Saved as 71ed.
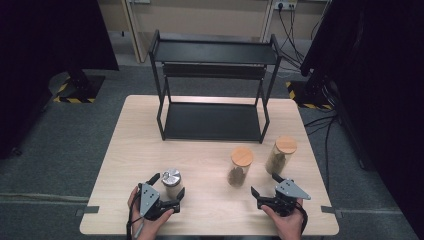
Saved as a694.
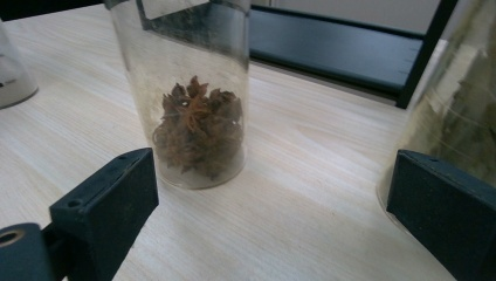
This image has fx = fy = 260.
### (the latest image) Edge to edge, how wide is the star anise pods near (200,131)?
50 mm

